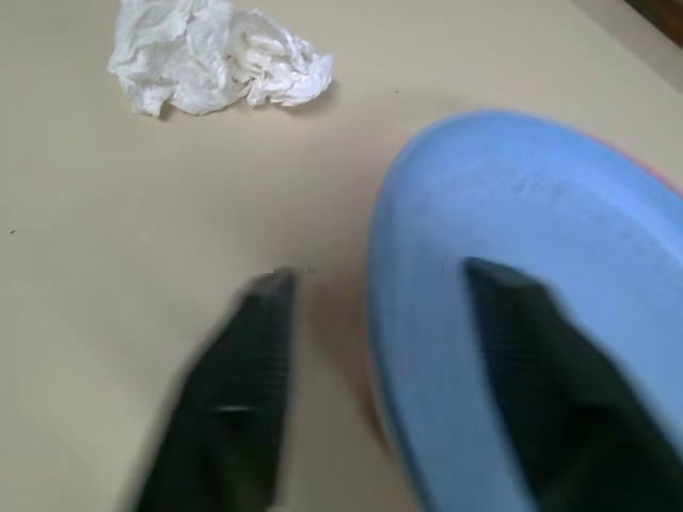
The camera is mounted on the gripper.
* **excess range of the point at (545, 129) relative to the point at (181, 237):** 4cm
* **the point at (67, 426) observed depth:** 10cm
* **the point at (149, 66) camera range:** 15cm
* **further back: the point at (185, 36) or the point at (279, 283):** The point at (185, 36)
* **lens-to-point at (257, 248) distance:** 14cm
